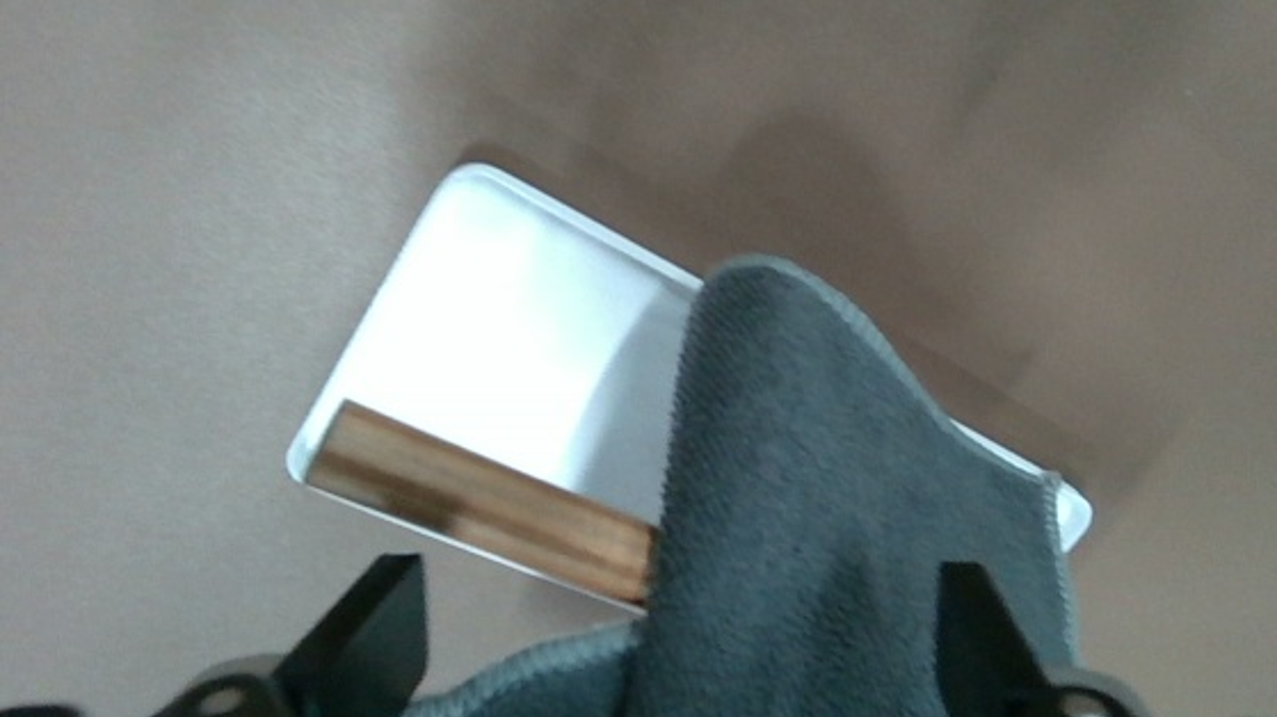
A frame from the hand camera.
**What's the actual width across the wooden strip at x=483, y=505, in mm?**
Around 14 mm.

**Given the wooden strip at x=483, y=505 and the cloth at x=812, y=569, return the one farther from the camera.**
The cloth.

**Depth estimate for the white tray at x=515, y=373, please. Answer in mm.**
Around 245 mm.

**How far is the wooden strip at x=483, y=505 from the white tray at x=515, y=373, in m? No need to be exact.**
Around 0.10 m.

